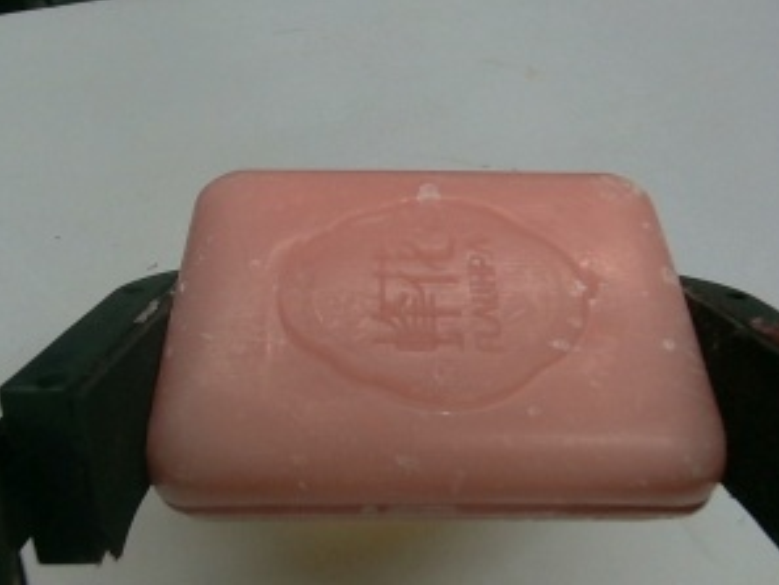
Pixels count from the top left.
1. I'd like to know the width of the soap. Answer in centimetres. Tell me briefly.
Side to side, the width of the soap is about 4.9 centimeters.
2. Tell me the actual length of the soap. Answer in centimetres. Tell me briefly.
At its longest, the soap measures roughly 7.3 centimeters.
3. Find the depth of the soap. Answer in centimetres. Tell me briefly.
The camera is separated from the soap by 7.6 centimeters.
